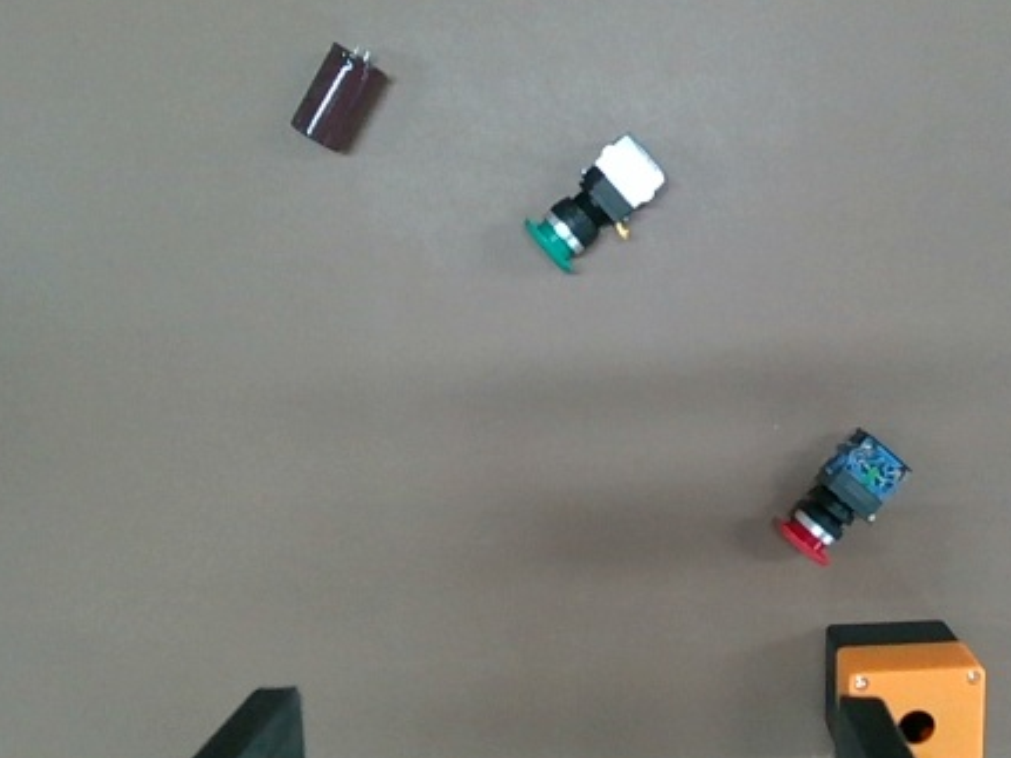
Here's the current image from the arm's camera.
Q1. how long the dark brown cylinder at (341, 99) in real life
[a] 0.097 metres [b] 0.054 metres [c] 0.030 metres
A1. [b]

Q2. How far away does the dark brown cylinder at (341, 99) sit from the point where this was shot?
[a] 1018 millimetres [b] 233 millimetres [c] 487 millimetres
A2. [c]

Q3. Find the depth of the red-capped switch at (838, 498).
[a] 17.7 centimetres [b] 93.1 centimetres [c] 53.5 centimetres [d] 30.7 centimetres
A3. [c]

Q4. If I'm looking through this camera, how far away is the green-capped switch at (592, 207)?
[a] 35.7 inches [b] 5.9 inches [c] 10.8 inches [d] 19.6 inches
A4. [d]

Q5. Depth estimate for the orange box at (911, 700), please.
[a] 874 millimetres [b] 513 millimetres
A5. [b]

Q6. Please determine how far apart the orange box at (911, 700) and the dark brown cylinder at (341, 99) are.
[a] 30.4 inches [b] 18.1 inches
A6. [b]

